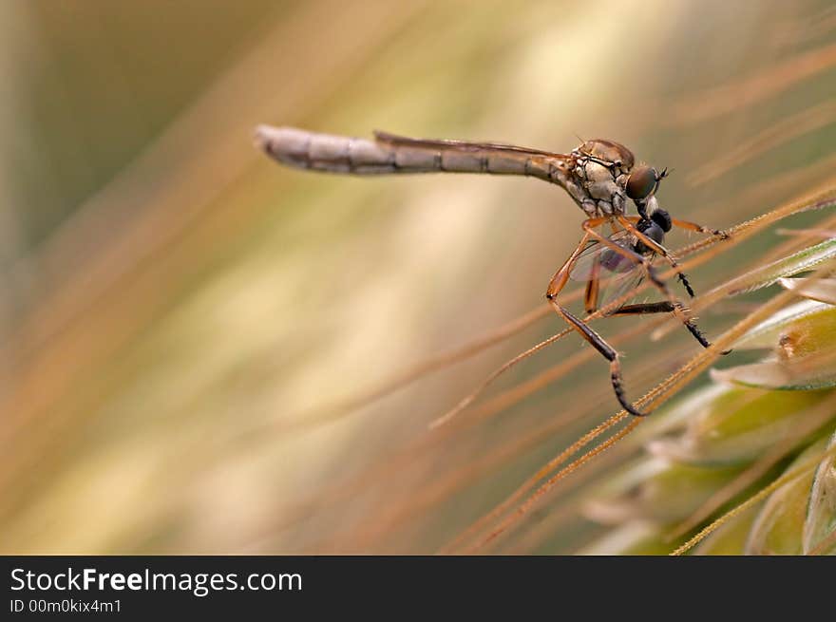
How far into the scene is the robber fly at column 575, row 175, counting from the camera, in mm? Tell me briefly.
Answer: Measured from the camera, the robber fly at column 575, row 175 is 48 mm away.
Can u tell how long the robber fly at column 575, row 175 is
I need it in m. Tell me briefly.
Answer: The longest measurement of the robber fly at column 575, row 175 is around 0.014 m.
